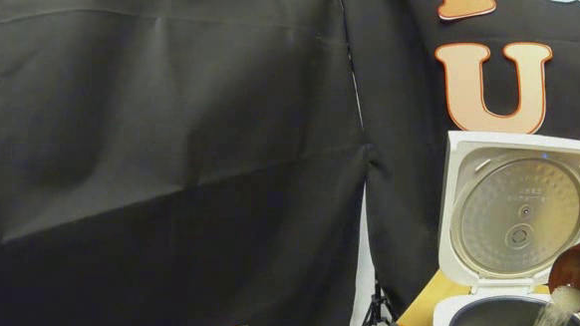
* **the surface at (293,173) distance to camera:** 80 cm
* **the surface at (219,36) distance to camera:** 64 cm
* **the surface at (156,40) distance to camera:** 53 cm
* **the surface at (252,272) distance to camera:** 71 cm
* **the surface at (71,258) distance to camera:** 41 cm
